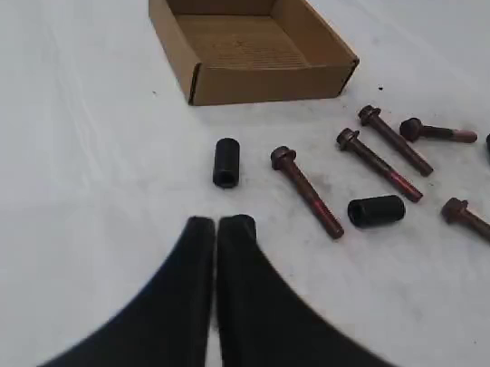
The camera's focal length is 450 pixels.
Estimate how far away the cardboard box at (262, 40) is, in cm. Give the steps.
Real span ≈ 16.7 cm
Opposite edges: (160, 40), (341, 40)
Span in the image = 341 − 160 = 181 px
Distance from the camera = focal length × real span / span in the image = 450 × 16.7 / 181 = 41.5 cm
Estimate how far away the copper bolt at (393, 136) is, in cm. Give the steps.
Real span ≈ 7.1 cm
Opposite edges: (362, 110), (432, 168)
Span in the image = √((432 − 362)² + (168 − 110)²) = 91 px
Distance from the camera = focal length × real span / span in the image = 450 × 7.1 / 91 = 35.1 cm
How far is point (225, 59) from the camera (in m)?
0.421
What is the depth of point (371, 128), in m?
0.384
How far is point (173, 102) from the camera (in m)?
0.357
